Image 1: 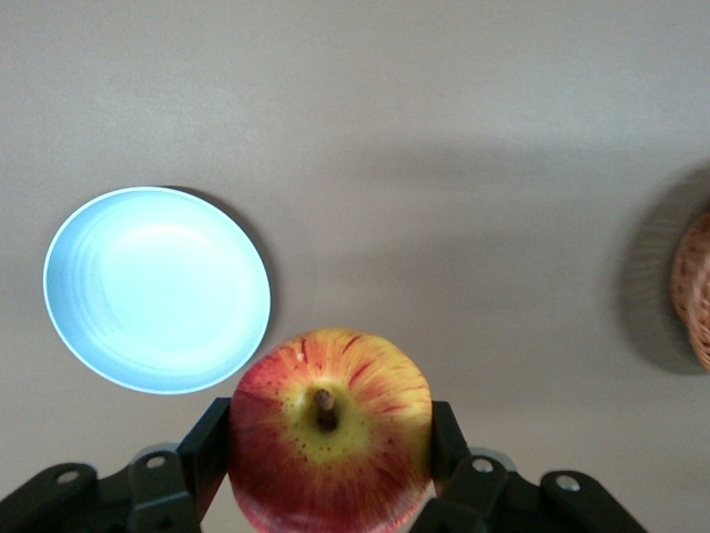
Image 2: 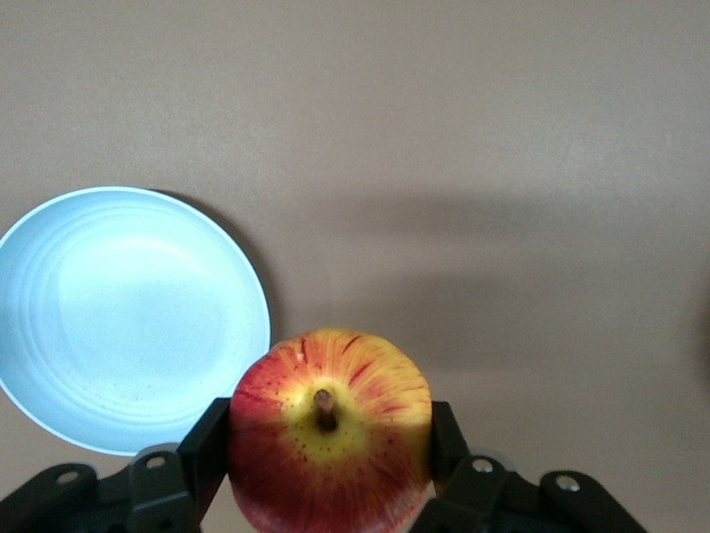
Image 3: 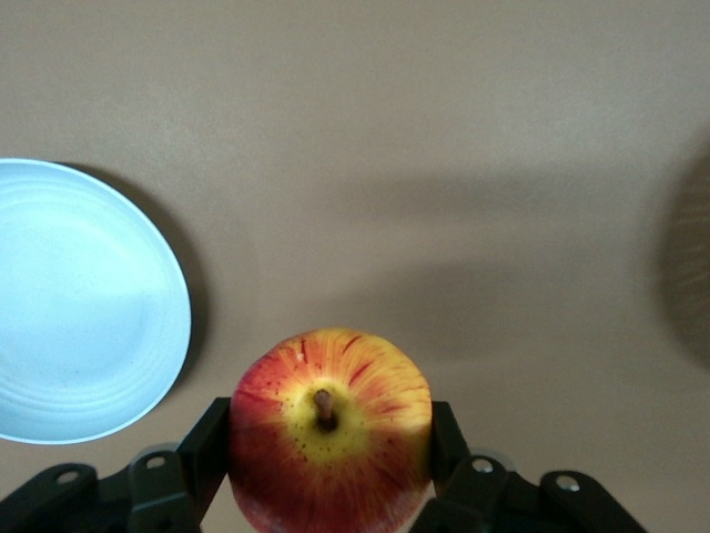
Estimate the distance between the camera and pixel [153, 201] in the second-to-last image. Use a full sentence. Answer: The estimated depth of pixel [153, 201] in the second-to-last image from the camera is 11.5 inches.
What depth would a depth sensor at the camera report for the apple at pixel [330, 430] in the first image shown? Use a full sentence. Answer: The picture puts the apple at pixel [330, 430] in the first image shown at a depth of 5.0 inches.
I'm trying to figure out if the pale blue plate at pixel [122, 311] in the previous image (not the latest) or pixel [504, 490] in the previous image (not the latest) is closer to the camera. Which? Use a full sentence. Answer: Between pixel [504, 490] in the previous image (not the latest) and the pale blue plate at pixel [122, 311] in the previous image (not the latest), the nearer to the camera turns out to be pixel [504, 490] in the previous image (not the latest).
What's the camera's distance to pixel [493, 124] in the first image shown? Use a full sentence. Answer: The distance from the camera to pixel [493, 124] in the first image shown is 15.5 inches.
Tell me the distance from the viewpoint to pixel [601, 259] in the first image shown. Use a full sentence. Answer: Pixel [601, 259] in the first image shown lies at roughly 17.4 inches from the camera.
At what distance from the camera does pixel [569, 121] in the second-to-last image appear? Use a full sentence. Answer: The z-distance from the camera to pixel [569, 121] in the second-to-last image is 12.6 inches.
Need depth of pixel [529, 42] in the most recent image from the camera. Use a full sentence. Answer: The picture puts pixel [529, 42] in the most recent image at a depth of 11.7 inches.
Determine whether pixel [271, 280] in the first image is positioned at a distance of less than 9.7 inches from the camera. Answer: no
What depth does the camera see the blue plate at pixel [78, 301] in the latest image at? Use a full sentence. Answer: The camera sees the blue plate at pixel [78, 301] in the latest image at a depth of 12.0 inches.
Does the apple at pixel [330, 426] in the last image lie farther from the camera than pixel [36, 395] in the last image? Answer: no
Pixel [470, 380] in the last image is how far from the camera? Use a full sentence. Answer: The range from the camera to pixel [470, 380] in the last image is 13.8 inches.
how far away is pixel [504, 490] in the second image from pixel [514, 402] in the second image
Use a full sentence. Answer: Taking depth into account, pixel [514, 402] in the second image and pixel [504, 490] in the second image are 11.1 inches apart.
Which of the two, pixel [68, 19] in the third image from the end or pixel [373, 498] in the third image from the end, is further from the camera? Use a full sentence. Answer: Comparing pixel [68, 19] in the third image from the end with pixel [373, 498] in the third image from the end, the object at greater depth is pixel [68, 19] in the third image from the end.
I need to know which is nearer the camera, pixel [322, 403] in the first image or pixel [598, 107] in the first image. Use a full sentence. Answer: Comparing how far pixel [322, 403] in the first image and pixel [598, 107] in the first image are from the camera, the nearer is pixel [322, 403] in the first image.
